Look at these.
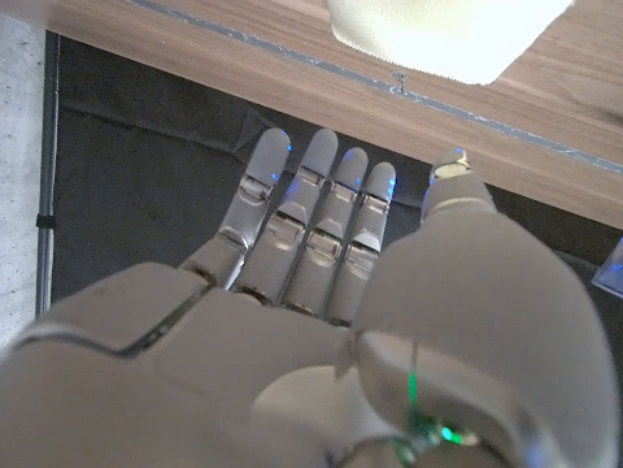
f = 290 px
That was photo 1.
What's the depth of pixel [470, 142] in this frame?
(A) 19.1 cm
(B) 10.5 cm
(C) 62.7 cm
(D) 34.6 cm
D
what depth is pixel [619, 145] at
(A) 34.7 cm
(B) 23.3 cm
B
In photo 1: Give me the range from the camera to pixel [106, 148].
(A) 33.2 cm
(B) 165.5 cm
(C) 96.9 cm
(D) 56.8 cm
D
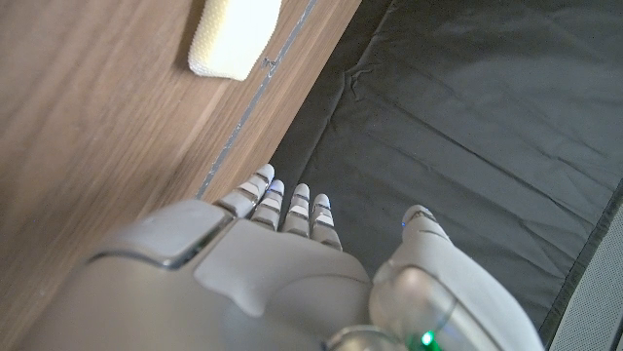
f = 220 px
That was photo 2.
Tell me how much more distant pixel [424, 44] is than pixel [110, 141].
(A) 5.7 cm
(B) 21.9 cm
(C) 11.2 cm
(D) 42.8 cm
D
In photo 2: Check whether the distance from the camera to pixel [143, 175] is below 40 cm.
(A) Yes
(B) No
A
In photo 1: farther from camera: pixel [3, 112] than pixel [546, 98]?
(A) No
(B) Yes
B
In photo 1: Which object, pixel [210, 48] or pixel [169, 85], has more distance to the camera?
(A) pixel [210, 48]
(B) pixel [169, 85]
B
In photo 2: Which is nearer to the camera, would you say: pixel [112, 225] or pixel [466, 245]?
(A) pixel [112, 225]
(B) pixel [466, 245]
A
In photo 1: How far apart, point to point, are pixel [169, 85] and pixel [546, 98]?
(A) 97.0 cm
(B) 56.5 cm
B
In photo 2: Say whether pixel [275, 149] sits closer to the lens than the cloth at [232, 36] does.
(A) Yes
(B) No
B
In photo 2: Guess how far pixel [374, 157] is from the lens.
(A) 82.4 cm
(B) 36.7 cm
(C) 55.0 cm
C
